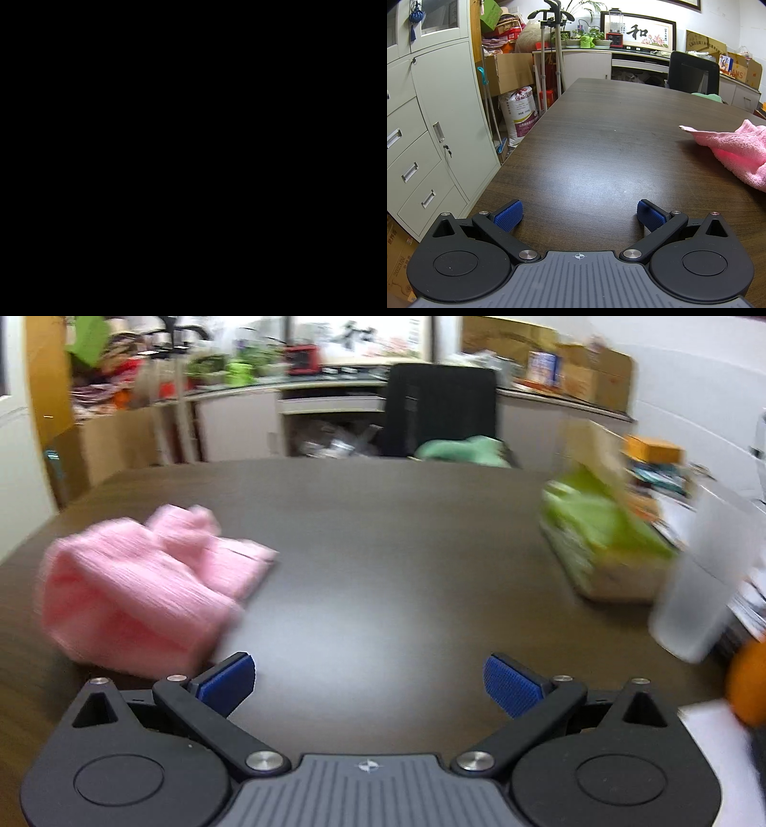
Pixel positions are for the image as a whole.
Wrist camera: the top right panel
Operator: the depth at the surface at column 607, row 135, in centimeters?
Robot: 26 centimeters
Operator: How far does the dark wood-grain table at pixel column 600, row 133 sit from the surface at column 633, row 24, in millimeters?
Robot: 1971 millimeters
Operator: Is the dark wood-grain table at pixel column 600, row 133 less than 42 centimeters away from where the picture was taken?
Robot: Yes
